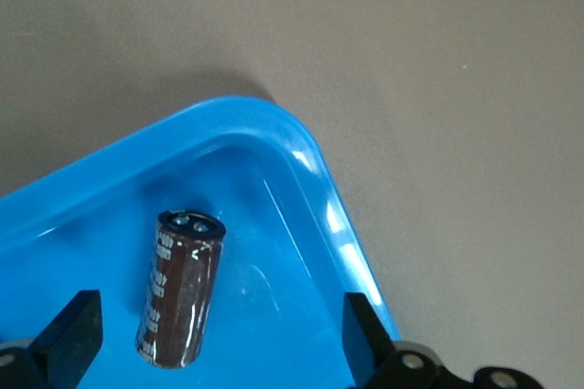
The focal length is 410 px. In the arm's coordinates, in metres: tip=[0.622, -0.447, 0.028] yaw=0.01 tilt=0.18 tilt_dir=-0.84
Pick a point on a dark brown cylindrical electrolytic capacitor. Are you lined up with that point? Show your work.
Dark brown cylindrical electrolytic capacitor: pixel (179, 286)
Going straight down, the gripper lands at: (218, 276)
Gap right in the image ≈ -0.016 m
Gap up in the image ≈ 0.013 m, ignoring height (the point only appears below the landing spot because of the viewpoint)
Image right, in the arm's axes = (cos(yaw), sin(yaw)) = (cos(0.01), sin(0.01)) = (1.000, 0.010)
Image up, in the arm's axes = (-sin(yaw), cos(yaw)) = (-0.010, 1.000)
Move = gap right × image right + gap up × image up = -0.016 × (1.000, 0.010) + 0.013 × (-0.010, 1.000) = (-0.016, 0.013) m
New position = tip + move = (0.622, -0.447) + (-0.016, 0.013) = (0.606, -0.434) m
Distance to move = √((-0.016)² + 0.013²) = 0.021 m
Lined up (within 0.02 m)? 0.021 ≥ 0.02, so no
